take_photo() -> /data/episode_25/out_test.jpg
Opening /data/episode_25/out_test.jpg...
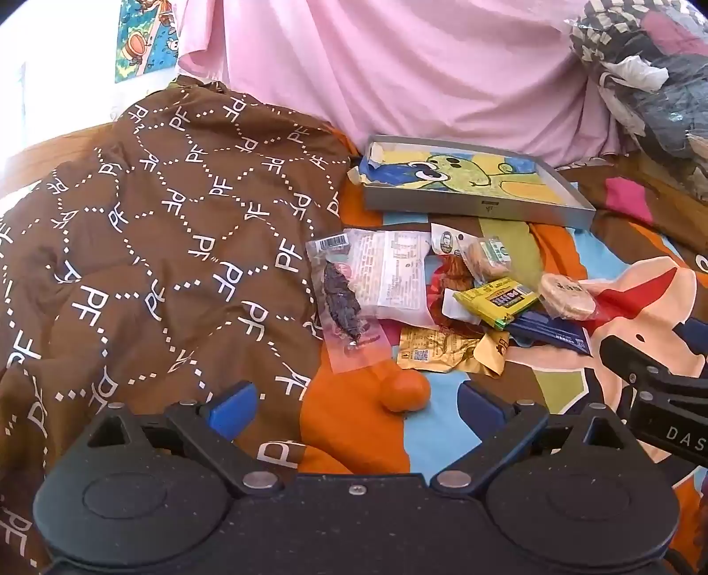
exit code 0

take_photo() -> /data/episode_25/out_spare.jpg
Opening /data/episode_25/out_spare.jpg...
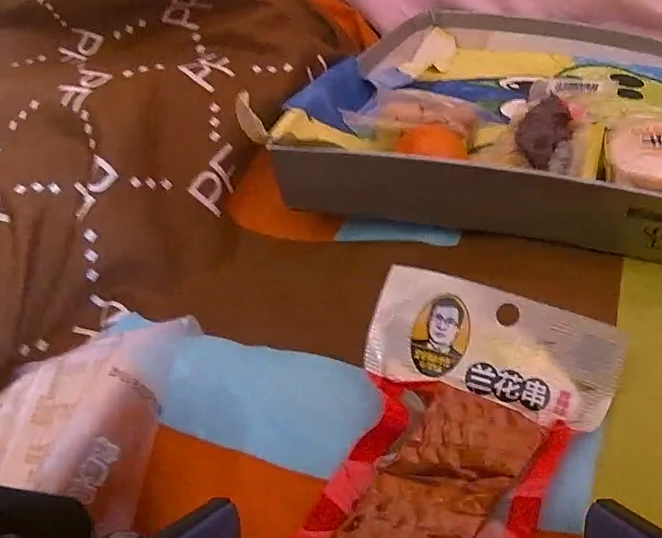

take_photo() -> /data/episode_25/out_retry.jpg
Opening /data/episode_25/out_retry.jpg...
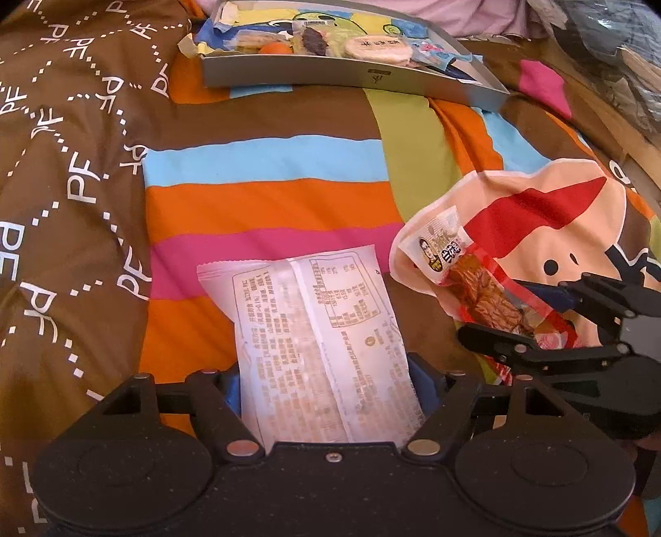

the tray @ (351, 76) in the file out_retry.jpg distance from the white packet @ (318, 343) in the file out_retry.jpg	258 mm
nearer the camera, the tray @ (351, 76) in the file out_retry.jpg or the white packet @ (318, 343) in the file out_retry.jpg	the white packet
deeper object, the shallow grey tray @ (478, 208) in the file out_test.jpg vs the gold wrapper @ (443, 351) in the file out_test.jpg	the shallow grey tray
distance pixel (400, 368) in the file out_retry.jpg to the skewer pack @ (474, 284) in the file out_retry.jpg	104 mm
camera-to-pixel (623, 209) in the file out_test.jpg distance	384 mm
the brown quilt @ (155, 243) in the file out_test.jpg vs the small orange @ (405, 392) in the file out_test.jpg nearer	the small orange
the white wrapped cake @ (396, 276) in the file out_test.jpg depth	325 mm
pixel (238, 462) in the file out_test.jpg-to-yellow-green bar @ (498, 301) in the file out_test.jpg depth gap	234 mm
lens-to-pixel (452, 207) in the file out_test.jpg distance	413 mm
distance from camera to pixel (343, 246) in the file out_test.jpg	339 mm
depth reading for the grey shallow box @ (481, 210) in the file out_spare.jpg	216 mm
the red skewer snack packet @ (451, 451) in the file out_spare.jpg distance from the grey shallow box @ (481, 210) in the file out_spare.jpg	106 mm
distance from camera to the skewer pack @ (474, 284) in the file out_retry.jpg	196 mm
